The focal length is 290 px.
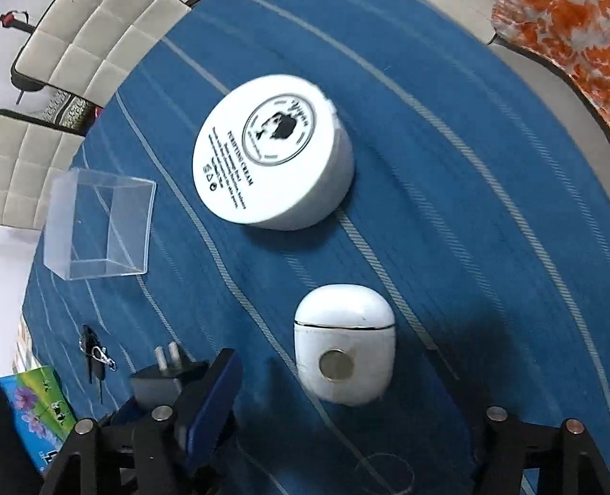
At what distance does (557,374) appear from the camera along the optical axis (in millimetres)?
94

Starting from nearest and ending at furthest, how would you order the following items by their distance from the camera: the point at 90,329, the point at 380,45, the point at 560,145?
the point at 560,145 < the point at 380,45 < the point at 90,329

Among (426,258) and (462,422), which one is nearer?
(462,422)

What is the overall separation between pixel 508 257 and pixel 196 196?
17.1 cm

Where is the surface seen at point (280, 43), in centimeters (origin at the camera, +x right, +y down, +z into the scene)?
(-1.8, -12.9, 15.2)

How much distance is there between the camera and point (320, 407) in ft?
0.454

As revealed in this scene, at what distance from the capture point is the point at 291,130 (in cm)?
11.1

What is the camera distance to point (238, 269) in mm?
156

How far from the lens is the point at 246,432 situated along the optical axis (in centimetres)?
15.4

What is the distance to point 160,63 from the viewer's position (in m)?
0.192

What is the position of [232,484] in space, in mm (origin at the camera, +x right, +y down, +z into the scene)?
(-58, 172, 159)

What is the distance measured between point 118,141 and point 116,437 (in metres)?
0.228

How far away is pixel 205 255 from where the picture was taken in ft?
0.539

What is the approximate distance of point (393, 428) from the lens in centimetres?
12.4

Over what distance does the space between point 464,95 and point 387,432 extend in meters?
0.177

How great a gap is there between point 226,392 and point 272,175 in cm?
8.4

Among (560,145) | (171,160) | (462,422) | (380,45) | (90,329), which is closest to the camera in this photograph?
(462,422)

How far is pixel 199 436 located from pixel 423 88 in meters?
0.172

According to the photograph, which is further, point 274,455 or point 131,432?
point 274,455

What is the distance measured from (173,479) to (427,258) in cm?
12.4

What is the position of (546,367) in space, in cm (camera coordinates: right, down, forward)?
(11.6, 5.5, 9.7)

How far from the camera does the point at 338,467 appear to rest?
5.23 inches

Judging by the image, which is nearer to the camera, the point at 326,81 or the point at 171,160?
the point at 326,81
